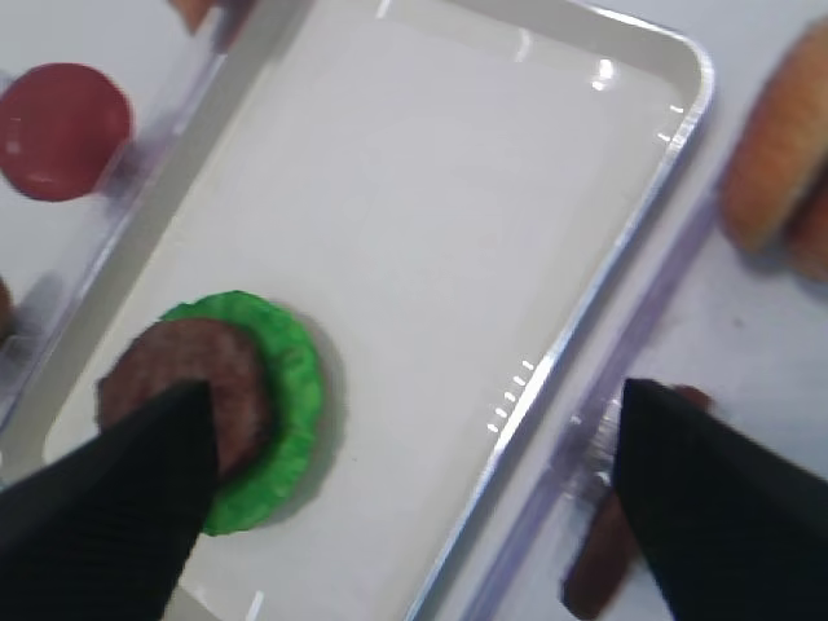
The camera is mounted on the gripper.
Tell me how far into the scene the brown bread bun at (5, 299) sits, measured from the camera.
About 386 mm.

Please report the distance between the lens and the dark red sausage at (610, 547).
It's roughly 196 mm from the lens.

